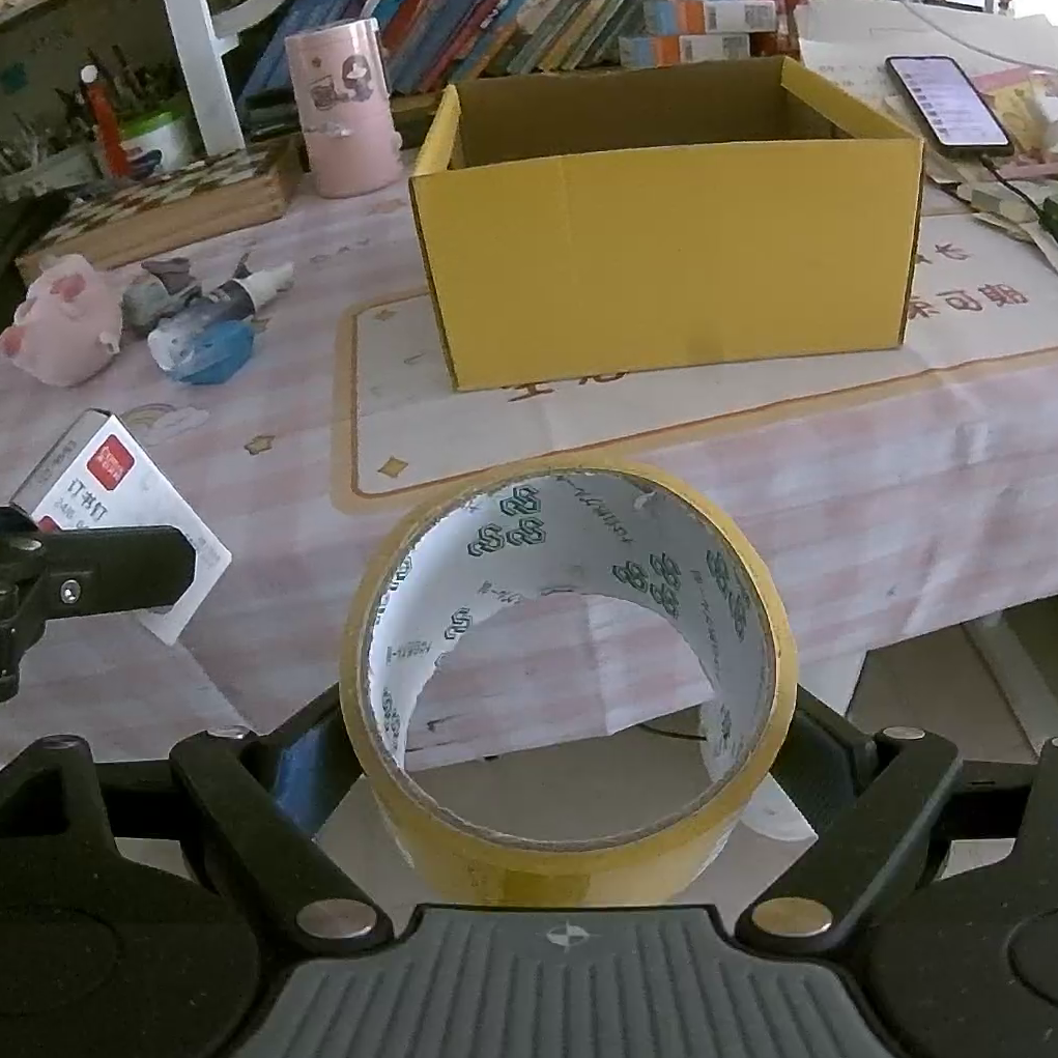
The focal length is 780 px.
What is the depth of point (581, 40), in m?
0.78
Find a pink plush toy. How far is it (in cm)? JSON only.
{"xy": [69, 323], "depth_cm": 42.9}
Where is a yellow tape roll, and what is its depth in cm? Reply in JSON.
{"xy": [530, 529], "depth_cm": 15.1}
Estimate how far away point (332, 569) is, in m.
0.33
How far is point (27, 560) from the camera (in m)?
0.11
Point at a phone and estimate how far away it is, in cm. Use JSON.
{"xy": [962, 122], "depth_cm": 55.3}
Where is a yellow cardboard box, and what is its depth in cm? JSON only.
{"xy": [725, 210], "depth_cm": 32.6}
